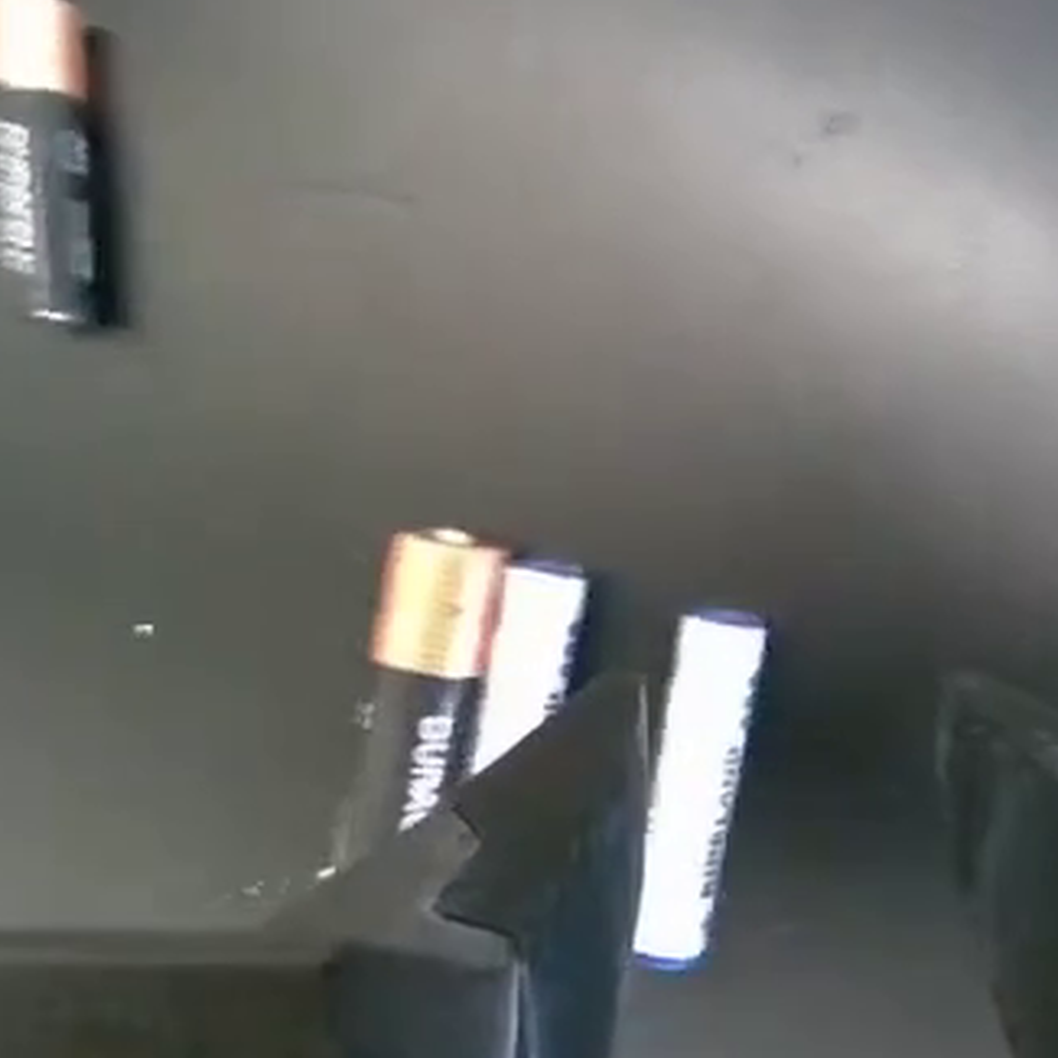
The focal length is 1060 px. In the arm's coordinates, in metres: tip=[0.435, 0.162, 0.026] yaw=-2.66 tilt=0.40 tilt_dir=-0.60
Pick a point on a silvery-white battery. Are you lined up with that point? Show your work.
Silvery-white battery: pixel (721, 642)
Spot straight below the gripper: (794, 691)
Error right in the image ≈ -0.008 m
Error up in the image ≈ 0.006 m
Image right, in the arm's axes = (cos(yaw), sin(yaw)) = (cos(-2.66), sin(-2.66)) = (-0.886, -0.463)
Image up, in the arm's axes = (-sin(yaw), cos(yaw)) = (0.463, -0.886)
Move = error right · image right + error up · image up = -0.008 · (-0.886, -0.463) + 0.006 · (0.463, -0.886) = (0.010, -0.002) m
New position = tip + move = (0.435, 0.162) + (0.010, -0.002) = (0.445, 0.160) m
Distance to move = √(0.010² + (-0.002)²) = 0.010 m
Lined up (within 0.02 m)? 0.010 < 0.02, so yes
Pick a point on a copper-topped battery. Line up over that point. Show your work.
Copper-topped battery: pixel (447, 571)
Spot straight below the gripper: (794, 691)
Error right in the image ≈ -0.039 m
Error up in the image ≈ 0.015 m
Image right, in the arm's axes = (cos(yaw), sin(yaw)) = (cos(-2.66), sin(-2.66)) = (-0.886, -0.463)
Image up, in the arm's axes = (-sin(yaw), cos(yaw)) = (0.463, -0.886)
Move = error right · image right + error up · image up = -0.039 · (-0.886, -0.463) + 0.015 · (0.463, -0.886) = (0.041, 0.005) m
New position = tip + move = (0.435, 0.162) + (0.041, 0.005) = (0.476, 0.167) m
Distance to move = √(0.041² + 0.005²) = 0.041 m
Already lined up (within 0.02 m)? 0.041 ≥ 0.02, so no
